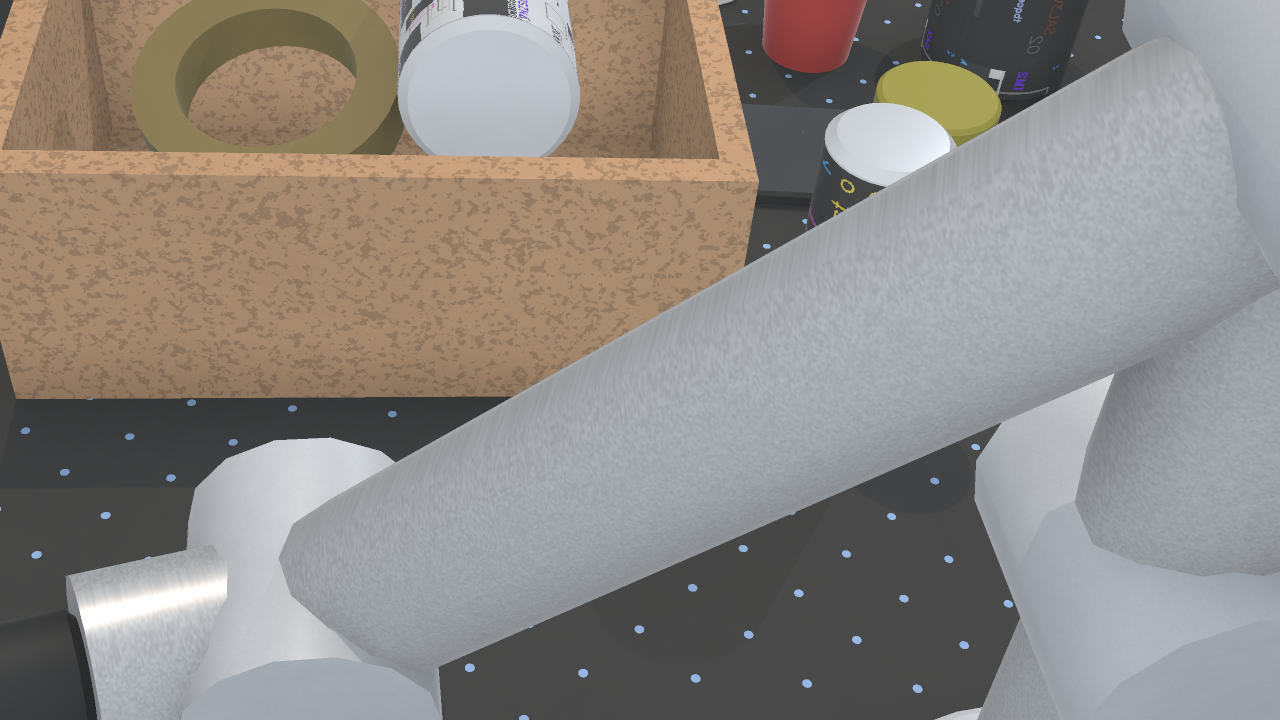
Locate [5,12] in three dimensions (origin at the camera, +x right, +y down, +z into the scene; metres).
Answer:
(-0.345, -0.189, 0.865)

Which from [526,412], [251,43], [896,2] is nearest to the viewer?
[526,412]

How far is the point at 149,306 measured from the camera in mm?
637

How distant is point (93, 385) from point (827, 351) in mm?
409

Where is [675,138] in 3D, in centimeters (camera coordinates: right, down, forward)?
(1.7, -10.4, 74.5)

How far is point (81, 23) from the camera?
0.728 metres

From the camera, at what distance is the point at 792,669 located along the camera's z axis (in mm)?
603

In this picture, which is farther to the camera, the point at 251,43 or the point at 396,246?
the point at 251,43

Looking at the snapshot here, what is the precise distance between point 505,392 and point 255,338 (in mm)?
109

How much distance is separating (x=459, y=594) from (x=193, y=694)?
92 mm

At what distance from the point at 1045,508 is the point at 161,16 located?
519 millimetres

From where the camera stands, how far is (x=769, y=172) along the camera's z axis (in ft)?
2.654

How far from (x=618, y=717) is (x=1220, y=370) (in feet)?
0.998

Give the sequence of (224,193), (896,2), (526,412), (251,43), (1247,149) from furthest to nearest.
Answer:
(896,2), (251,43), (224,193), (526,412), (1247,149)

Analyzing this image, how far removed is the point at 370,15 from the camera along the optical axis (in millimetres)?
689

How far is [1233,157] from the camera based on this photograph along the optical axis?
0.993 feet

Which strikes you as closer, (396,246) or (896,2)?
(396,246)

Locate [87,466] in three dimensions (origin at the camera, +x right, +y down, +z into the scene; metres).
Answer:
(-0.224, 0.043, 0.644)

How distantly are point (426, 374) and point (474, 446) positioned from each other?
0.818 feet

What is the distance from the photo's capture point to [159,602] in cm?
47.4

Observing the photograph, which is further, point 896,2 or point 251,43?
point 896,2

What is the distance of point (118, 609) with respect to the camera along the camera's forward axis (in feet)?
1.541

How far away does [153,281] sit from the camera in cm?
62.8
